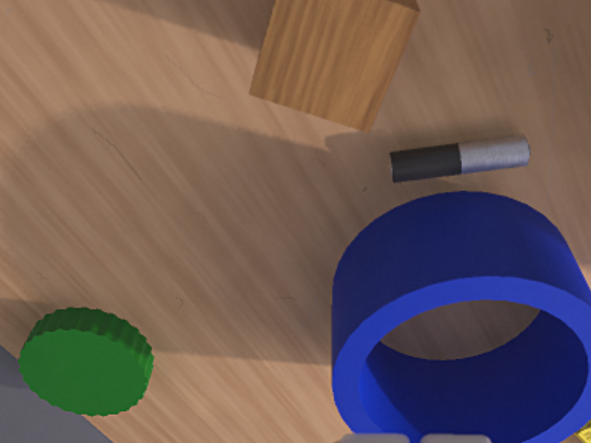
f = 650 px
### Is the cube @ x=334, y=35 or is the cap @ x=86, y=362 the farther one from the camera?
the cap

### Which is farther away in this picture, the point at x=227, y=299 or the point at x=312, y=161?
the point at x=227, y=299

### Under 0.093 m from the camera, the battery @ x=459, y=158? Return a boolean.
false

### Check whether the distance from the camera to the point at x=146, y=397 exceeds 0.1 m. Return a boolean.
true

### From the viewpoint of this shot, is the point at x=151, y=204 under 0.1 m away? Return a boolean.
false

### please estimate depth for the point at x=182, y=128
In meters, please.
approximately 0.219 m

### How far from the camera would you say the point at x=364, y=290 is? In meters, please.
approximately 0.210 m

